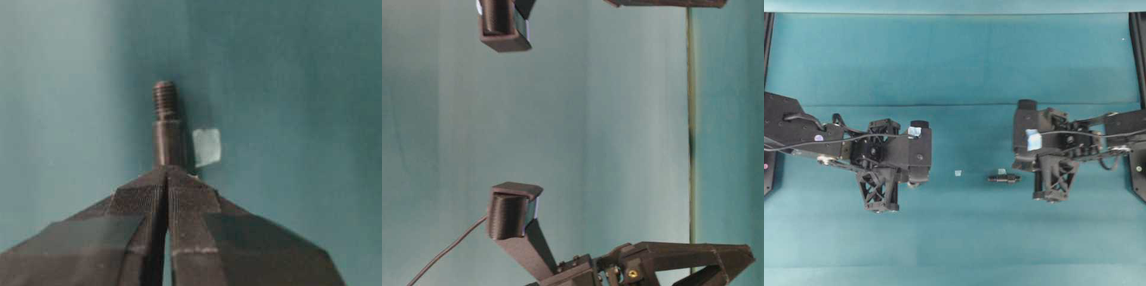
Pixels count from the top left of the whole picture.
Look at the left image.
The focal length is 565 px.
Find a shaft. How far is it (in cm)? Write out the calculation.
Position in the image: (168, 141)
Endpoints: (152, 125), (181, 123)
Size in pixels = √((181 − 152)² + (125 − 123)²) = 29 px
True size ≈ 1.3 cm
Distance = focal length × true size / size in pixels = 565 × 1.3 / 29 = 25.3 cm
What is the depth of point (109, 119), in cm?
26.4
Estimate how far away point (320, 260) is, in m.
0.09
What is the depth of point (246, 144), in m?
0.26
